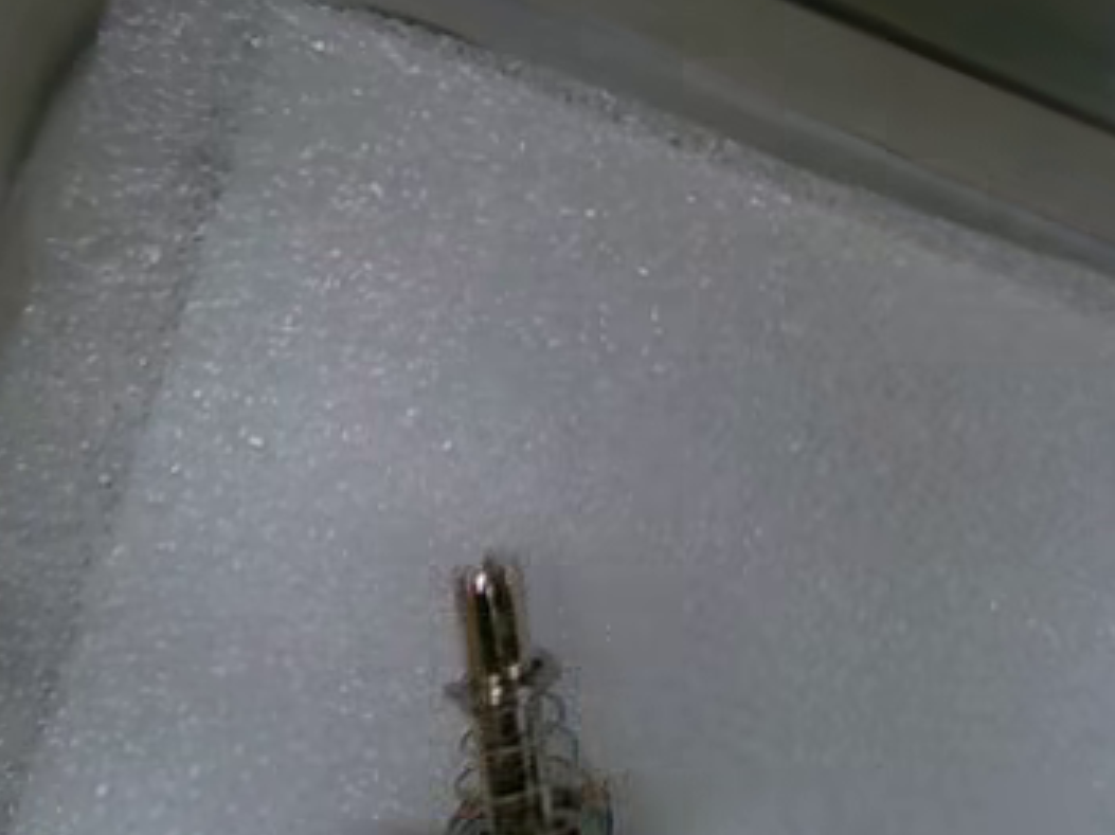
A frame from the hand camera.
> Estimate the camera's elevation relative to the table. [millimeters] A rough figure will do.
It's 106 millimetres up.
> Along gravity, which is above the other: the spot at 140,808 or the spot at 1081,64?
It's the spot at 1081,64.
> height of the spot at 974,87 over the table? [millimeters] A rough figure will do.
Its height is 25 millimetres.
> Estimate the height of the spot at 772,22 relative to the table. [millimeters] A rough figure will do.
Its height is 23 millimetres.
